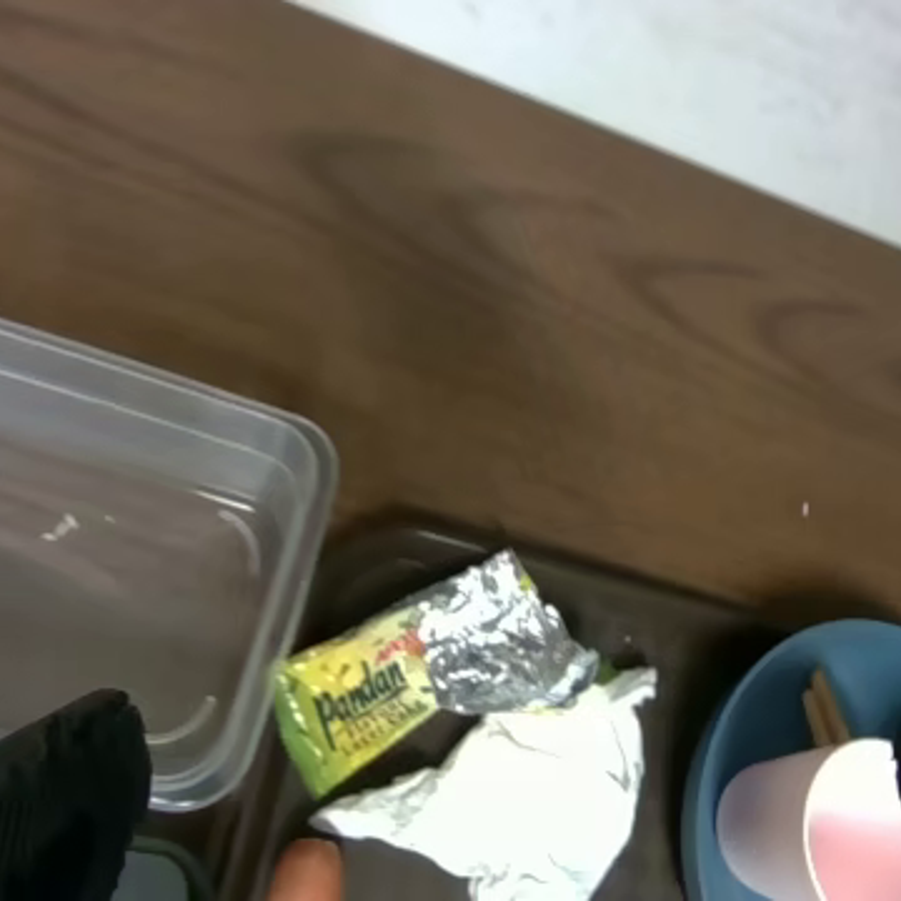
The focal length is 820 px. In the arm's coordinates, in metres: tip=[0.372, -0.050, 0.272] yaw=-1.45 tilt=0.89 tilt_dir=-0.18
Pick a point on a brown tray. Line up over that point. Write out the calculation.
Brown tray: pixel (651, 624)
Going straight down, the gripper lands at: (290, 764)
Error right in the image ≈ 0.169 m
Error up in the image ≈ 0.068 m
Image right, in the arm's axes = (cos(yaw), sin(yaw)) = (cos(-1.45), sin(-1.45)) = (0.121, -0.993)
Image up, in the arm's axes = (-sin(yaw), cos(yaw)) = (0.993, 0.121)
Move = error right * image right + error up * image up = 0.169 * (0.121, -0.993) + 0.068 * (0.993, 0.121) = (0.088, -0.160) m
Target = tip + move = (0.372, -0.050) + (0.088, -0.160) = (0.460, -0.210) m
Length of the move = sqrt(0.088^2 + (-0.160)^2) = 0.183 m
Lined up to begin with (within 0.02 m)? 0.183 >= 0.02, so no
